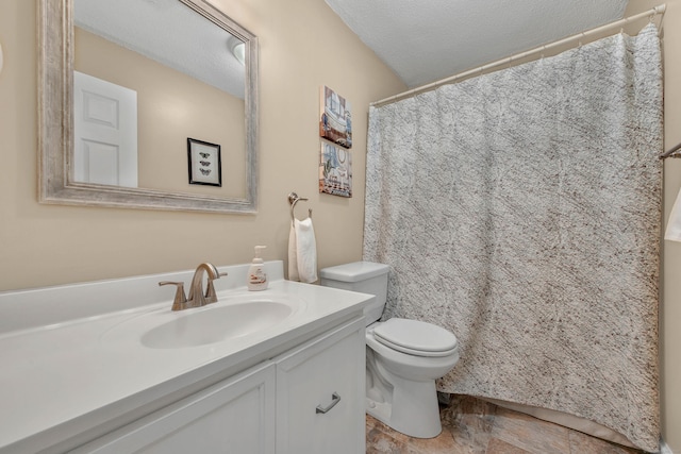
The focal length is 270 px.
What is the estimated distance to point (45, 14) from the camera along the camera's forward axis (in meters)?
0.70

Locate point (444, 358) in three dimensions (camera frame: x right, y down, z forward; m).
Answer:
(0.49, 0.62, 1.26)

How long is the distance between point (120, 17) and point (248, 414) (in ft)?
3.91

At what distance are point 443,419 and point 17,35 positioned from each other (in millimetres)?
2190

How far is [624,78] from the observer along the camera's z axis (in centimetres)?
119

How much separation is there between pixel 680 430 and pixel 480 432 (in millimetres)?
728

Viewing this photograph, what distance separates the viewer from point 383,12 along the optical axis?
1.63 meters

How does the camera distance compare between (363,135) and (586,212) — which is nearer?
(586,212)

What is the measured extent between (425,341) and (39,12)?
1751 mm

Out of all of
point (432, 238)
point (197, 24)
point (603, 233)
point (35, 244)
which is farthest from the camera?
point (432, 238)

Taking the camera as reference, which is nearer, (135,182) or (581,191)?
(135,182)

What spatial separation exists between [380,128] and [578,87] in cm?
106

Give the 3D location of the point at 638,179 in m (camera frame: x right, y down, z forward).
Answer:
(1.29, -0.21, 1.16)

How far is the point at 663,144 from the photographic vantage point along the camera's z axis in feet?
3.71

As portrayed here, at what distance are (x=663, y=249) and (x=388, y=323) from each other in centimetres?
126

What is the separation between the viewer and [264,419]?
2.04 feet

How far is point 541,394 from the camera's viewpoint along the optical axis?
1.37 metres

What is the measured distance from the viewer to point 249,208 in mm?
1161

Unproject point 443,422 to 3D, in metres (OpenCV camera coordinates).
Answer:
(0.55, 1.04, 1.43)

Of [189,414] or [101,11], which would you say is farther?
[101,11]

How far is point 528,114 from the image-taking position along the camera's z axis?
4.66 ft

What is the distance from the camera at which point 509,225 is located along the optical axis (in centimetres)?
144

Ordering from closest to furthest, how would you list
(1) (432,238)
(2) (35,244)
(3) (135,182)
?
1. (2) (35,244)
2. (3) (135,182)
3. (1) (432,238)
